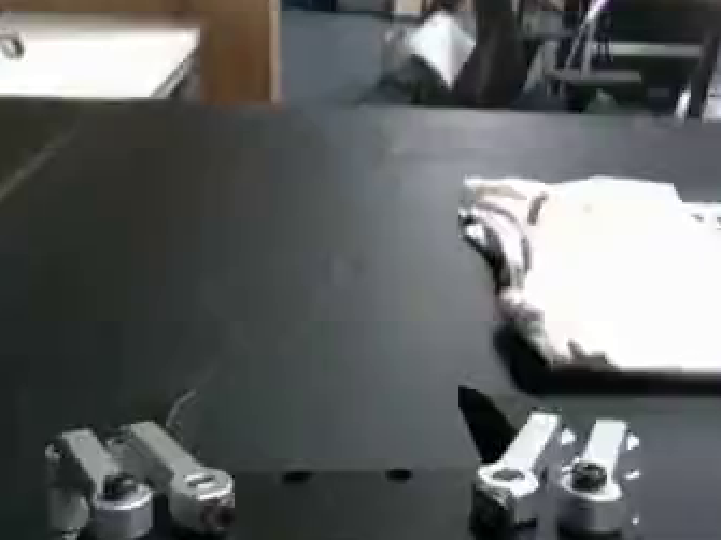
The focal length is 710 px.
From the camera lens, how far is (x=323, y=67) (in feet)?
14.869

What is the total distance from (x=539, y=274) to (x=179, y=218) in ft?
0.821

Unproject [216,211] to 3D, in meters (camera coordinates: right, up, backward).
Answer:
(-0.105, 0.042, -0.509)

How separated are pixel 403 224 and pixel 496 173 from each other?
0.138 meters

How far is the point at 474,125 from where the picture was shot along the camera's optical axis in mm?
716

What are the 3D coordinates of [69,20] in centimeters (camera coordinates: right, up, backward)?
(-53.2, 45.6, -123.6)

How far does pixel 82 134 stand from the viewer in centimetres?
63.9

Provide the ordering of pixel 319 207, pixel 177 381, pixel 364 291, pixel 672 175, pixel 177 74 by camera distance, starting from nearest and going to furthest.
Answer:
1. pixel 177 381
2. pixel 364 291
3. pixel 319 207
4. pixel 672 175
5. pixel 177 74

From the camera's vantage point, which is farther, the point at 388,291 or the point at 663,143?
the point at 663,143

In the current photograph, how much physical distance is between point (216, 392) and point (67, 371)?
0.075 meters

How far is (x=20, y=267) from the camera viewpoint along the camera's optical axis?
1.377 ft

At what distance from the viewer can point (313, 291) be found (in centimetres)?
41.6

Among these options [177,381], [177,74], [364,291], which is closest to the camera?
[177,381]

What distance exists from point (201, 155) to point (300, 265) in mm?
214

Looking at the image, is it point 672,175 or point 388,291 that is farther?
point 672,175

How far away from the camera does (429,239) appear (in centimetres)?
48.5

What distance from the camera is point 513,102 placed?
1815 millimetres

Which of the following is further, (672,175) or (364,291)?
(672,175)

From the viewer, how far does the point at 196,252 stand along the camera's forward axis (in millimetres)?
454

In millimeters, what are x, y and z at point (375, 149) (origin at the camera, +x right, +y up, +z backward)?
(12, 109, -640)

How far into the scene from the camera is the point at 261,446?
11.89 inches

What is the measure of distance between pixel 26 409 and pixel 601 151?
534 millimetres

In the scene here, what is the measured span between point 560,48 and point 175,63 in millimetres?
1558
